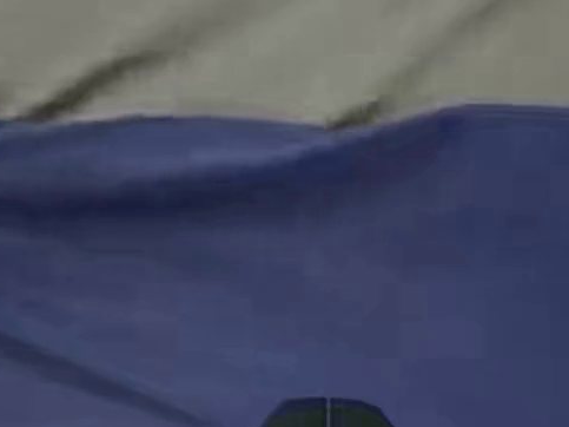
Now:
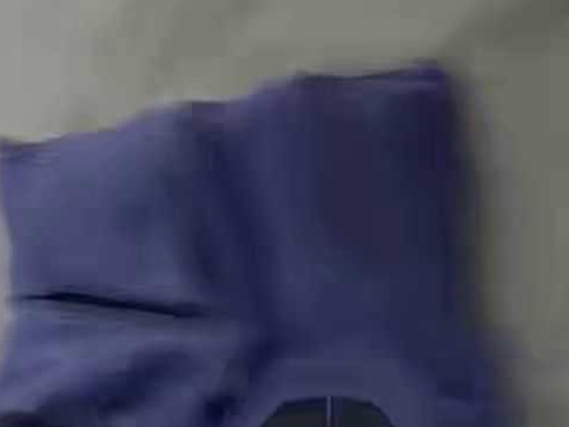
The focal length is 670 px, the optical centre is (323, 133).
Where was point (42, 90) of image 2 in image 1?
out of view
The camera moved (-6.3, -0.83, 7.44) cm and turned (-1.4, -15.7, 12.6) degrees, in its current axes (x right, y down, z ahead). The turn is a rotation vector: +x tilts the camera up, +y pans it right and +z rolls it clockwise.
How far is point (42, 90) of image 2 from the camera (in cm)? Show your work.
Same point in image 1: out of view, so can't triangulate
Depth ≈ 43.7 cm
